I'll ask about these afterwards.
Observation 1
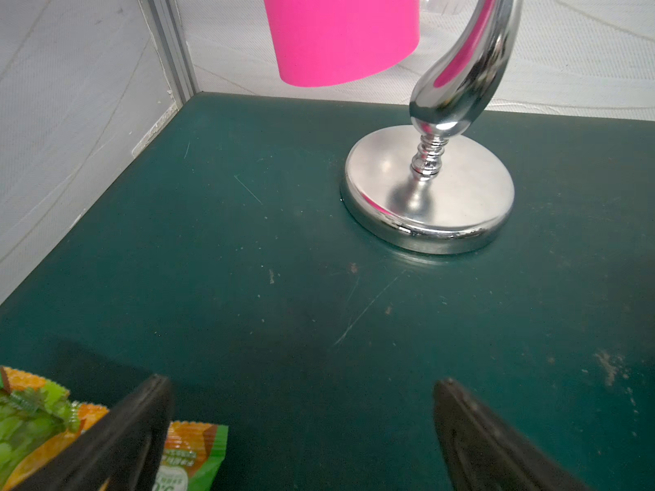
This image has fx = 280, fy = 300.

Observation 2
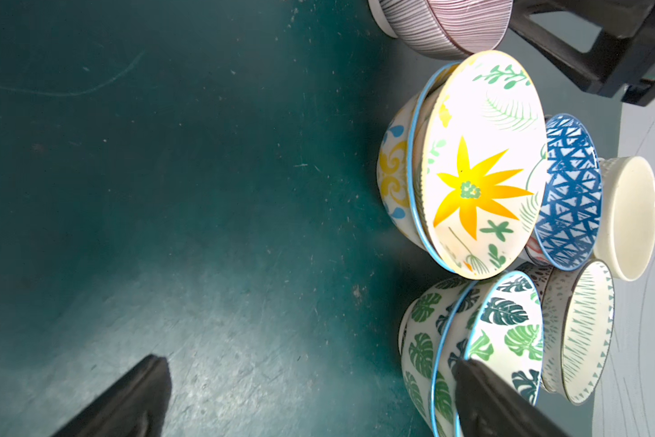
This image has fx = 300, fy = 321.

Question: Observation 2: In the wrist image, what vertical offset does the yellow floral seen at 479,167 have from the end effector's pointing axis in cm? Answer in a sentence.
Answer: The yellow floral seen at 479,167 is 1.4cm up.

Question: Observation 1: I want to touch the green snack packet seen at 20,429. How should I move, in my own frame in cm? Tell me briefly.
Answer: Approximately 12.9cm to the left, 4.0cm down and 1.2cm forward.

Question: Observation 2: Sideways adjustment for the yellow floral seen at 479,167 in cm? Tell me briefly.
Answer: Probably 11.8cm to the right.

